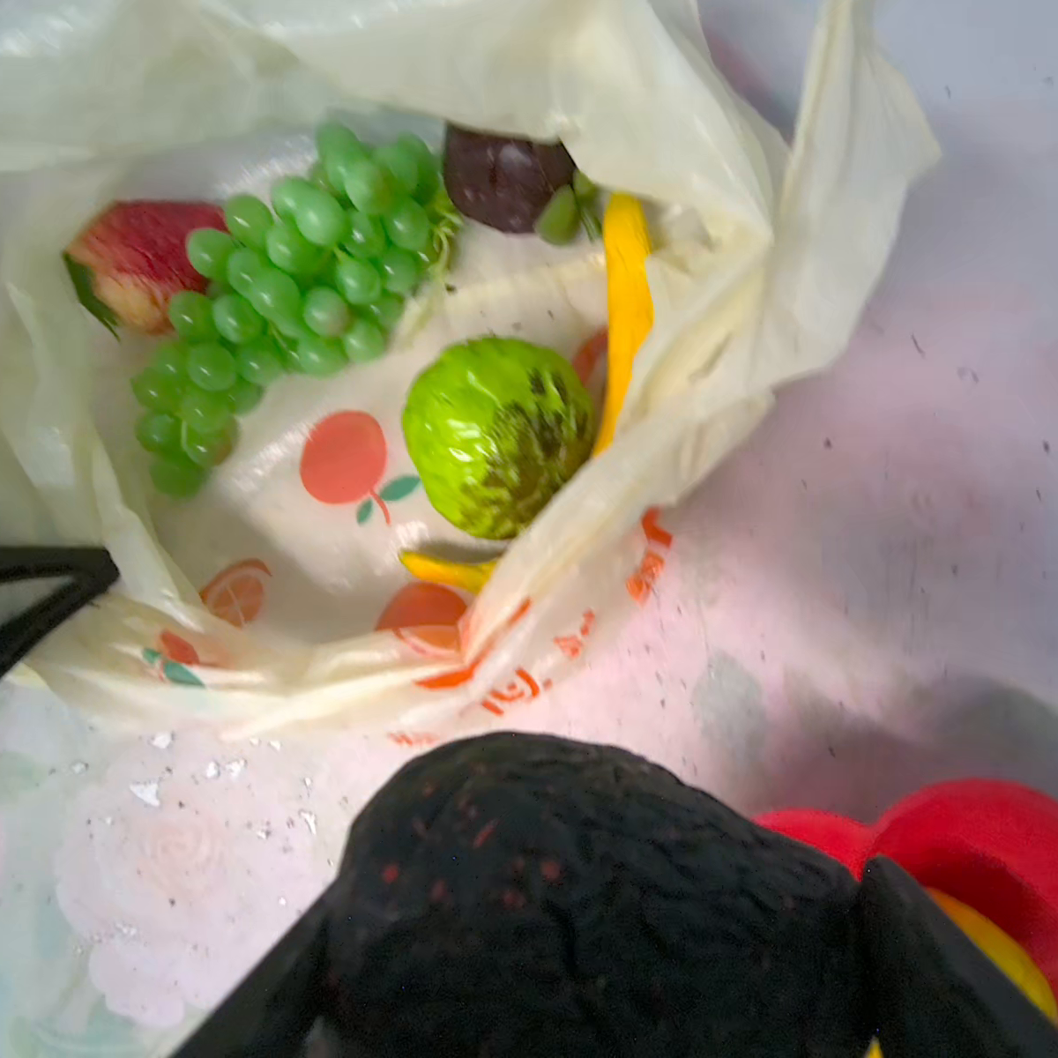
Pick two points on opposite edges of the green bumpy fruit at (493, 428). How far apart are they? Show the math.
Real size ≈ 7.1 cm
Edge pixels: (429, 499), (559, 356)
Apparent size = sqrt((559 - 429)^2 + (499 - 356)^2) = 193 px
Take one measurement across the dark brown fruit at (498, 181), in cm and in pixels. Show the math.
Real size ≈ 5.0 cm
Edge pixels: (443, 172), (555, 191)
Apparent size = sqrt((555 - 443)^2 + (191 - 172)^2) = 114 px
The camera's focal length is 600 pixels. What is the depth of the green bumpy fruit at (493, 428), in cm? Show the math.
Distance = focal length * real size / apparent size = 600 * 7.1 / 193 = 22.1 cm
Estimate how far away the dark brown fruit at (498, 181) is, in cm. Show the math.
Distance = focal length * real size / apparent size = 600 * 5.0 / 114 = 26.3 cm
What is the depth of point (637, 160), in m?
0.182
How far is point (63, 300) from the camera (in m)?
0.234
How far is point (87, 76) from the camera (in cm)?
17.5
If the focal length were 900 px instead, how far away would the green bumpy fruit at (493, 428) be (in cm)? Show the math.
Distance = focal length * real size / apparent size = 900 * 7.1 / 193 = 33.1 cm
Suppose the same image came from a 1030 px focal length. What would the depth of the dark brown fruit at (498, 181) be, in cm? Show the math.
Distance = focal length * real size / apparent size = 1030 * 5.0 / 114 = 45.2 cm
